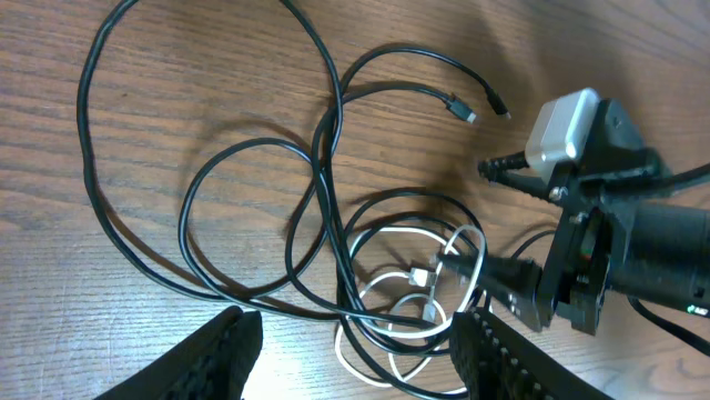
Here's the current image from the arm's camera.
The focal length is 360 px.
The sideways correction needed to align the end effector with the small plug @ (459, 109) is 8.4 centimeters right.
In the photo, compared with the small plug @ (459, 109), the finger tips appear lower.
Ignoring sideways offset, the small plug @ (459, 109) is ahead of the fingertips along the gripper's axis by 22.9 centimeters.
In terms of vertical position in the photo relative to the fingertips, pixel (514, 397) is further down.
